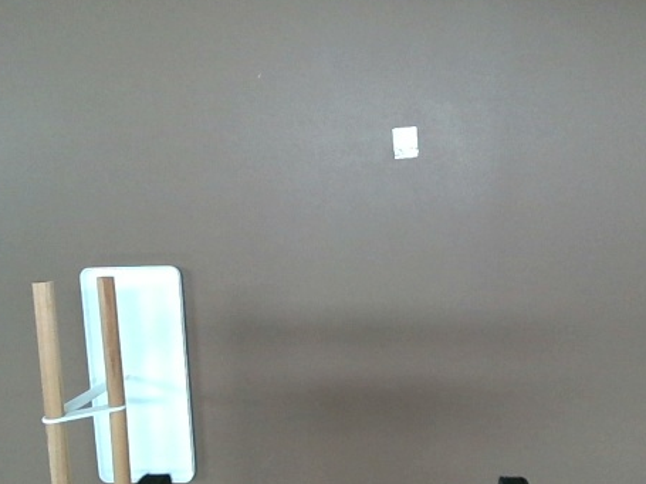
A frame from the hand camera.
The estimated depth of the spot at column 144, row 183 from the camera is 60.0cm.
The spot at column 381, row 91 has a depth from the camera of 56.3cm.
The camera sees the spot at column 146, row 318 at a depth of 60.3cm.
